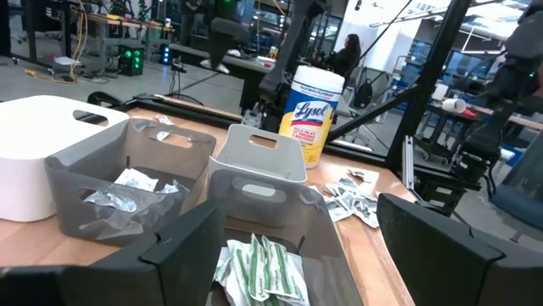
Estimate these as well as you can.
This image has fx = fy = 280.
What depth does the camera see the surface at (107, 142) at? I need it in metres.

About 0.368 meters.

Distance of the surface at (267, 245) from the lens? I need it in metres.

0.319 meters or so.

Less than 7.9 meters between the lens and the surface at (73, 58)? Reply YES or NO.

YES.

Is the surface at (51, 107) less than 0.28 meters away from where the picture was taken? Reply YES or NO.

NO.

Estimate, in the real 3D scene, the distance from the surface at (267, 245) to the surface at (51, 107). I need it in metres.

Estimated: 0.388 meters.

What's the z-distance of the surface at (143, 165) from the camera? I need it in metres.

The camera is 0.447 meters from the surface at (143, 165).

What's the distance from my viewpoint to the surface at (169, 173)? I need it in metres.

Depth: 0.450 meters.

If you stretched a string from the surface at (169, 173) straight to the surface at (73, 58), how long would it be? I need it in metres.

roughly 4.230 meters

